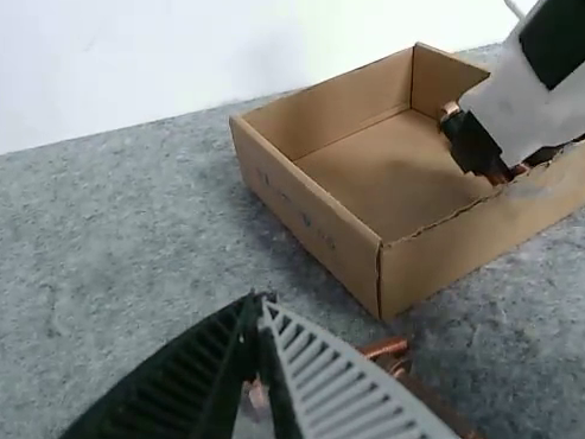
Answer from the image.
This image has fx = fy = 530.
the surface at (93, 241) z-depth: 324 millimeters
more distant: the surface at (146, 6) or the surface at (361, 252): The surface at (146, 6)
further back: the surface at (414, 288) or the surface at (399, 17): The surface at (399, 17)
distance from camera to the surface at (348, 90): 357 millimeters
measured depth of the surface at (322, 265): 286 millimeters
